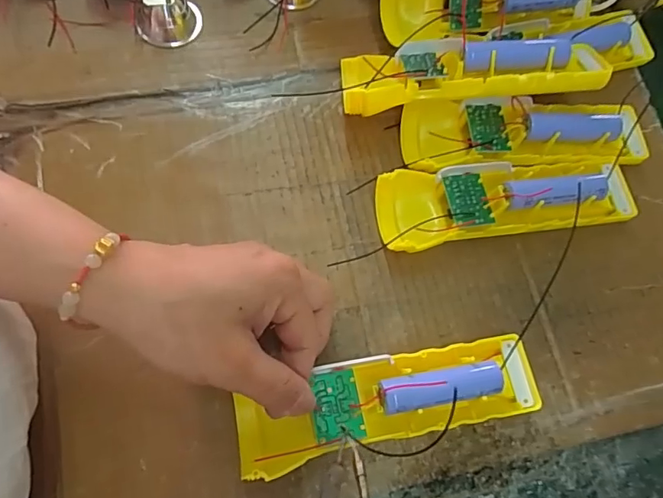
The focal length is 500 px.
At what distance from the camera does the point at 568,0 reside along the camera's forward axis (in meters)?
0.327

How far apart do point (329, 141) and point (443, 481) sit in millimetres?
215

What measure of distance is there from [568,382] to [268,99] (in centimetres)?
25.6

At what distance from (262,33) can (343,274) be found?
17.9cm

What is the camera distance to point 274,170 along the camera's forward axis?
1.059ft

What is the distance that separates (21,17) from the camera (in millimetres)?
326

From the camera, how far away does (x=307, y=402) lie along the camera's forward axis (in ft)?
0.794

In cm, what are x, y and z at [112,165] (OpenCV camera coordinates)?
(-13.9, -5.3, 31.6)

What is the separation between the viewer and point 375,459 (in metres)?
0.266

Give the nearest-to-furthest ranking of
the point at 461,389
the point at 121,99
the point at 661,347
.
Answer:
the point at 461,389 < the point at 661,347 < the point at 121,99

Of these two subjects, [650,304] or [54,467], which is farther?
[650,304]

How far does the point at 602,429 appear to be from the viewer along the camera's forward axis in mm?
272

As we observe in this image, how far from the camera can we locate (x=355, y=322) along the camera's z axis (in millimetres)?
292

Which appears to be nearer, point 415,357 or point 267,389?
point 267,389

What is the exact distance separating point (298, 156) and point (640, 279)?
0.225 metres

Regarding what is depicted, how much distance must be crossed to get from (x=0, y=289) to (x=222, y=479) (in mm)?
142

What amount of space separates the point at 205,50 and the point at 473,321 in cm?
24.7

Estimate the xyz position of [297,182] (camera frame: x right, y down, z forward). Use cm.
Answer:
(-2.2, -4.3, 32.1)

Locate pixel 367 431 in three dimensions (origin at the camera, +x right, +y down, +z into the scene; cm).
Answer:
(1.8, 9.3, 25.2)

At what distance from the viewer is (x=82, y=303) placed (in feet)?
0.635

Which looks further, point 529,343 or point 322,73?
point 322,73

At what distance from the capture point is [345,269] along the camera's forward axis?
303 millimetres

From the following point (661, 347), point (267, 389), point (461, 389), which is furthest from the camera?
point (661, 347)
